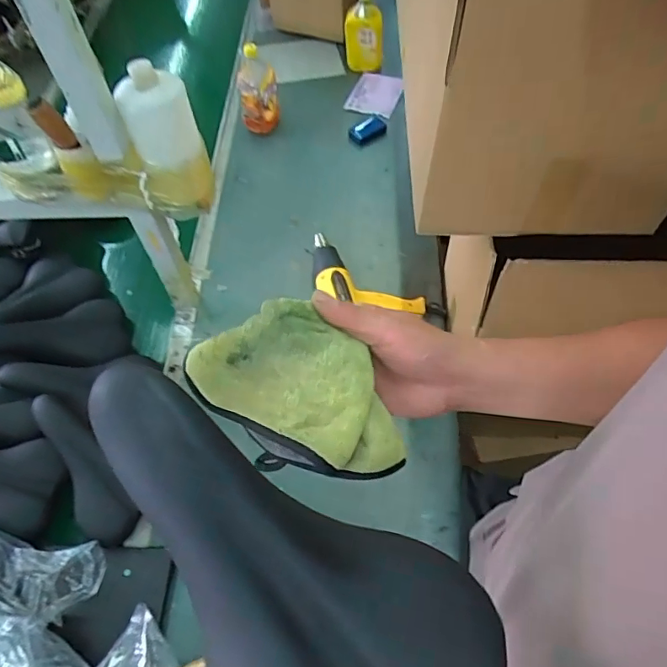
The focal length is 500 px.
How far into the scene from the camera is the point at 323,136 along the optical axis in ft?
4.437

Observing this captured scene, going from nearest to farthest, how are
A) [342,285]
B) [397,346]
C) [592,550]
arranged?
[592,550], [397,346], [342,285]

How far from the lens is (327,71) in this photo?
1.601 meters

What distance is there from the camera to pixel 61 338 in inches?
37.06

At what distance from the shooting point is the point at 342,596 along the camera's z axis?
0.246 meters

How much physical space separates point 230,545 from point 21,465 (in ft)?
2.383

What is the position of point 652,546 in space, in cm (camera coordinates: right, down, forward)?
(15.7, 10.5, 24.7)

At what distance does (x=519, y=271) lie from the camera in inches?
24.77

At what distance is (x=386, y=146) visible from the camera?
1314mm

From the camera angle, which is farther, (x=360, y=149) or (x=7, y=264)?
(x=360, y=149)

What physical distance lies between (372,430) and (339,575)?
128 mm

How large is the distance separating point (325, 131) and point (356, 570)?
129.2cm

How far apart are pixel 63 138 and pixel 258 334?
0.526m

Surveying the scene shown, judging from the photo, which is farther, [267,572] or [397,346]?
[397,346]

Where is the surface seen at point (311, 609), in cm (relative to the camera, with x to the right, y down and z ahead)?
(-1.1, 13.4, 24.3)

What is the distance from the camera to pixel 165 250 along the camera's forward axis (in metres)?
0.920

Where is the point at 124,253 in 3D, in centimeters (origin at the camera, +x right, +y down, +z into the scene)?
(-47.7, -18.3, 114.2)

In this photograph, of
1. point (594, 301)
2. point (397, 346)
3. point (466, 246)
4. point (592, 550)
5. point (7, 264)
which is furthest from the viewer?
point (7, 264)

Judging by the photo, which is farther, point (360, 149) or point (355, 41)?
point (355, 41)

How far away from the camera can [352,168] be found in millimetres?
1314

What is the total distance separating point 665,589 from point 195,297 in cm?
91.6

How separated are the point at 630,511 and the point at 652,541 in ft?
0.089

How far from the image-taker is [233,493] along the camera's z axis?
24.3cm
